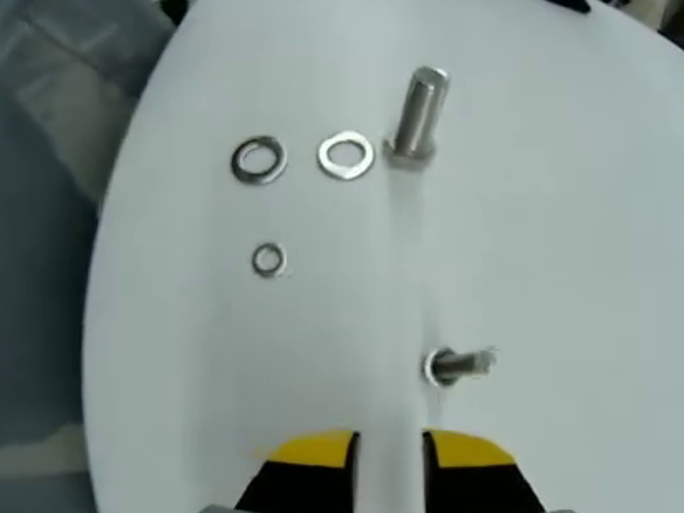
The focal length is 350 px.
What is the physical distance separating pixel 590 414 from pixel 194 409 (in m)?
0.229

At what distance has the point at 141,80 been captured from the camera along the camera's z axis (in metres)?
0.263

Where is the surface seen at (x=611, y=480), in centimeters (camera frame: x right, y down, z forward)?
(17.1, 14.5, 14.1)

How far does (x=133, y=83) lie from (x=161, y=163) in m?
0.133

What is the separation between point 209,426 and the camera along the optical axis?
157 millimetres

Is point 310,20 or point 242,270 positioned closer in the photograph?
point 242,270

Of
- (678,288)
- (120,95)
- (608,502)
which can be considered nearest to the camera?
(608,502)

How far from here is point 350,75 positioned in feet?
0.793

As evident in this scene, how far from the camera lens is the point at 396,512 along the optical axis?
143mm

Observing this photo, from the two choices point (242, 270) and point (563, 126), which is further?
point (563, 126)

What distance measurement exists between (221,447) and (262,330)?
6.7 cm

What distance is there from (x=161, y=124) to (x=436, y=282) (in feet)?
0.729

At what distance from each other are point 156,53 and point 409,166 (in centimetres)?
27.6

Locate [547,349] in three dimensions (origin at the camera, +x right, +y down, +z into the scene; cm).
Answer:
(11.8, 5.4, 17.3)

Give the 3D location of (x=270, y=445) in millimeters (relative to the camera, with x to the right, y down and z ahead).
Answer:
(-38, 94, 155)

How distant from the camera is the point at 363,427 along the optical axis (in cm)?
15.9

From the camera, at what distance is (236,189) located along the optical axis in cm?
20.5

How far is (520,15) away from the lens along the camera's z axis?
0.996ft

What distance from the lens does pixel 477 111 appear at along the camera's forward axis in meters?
0.234

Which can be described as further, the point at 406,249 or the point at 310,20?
the point at 310,20

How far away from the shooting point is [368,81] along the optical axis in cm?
24.0

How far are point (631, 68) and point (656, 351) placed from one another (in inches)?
15.16

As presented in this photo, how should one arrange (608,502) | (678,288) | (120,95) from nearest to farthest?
(608,502) → (678,288) → (120,95)
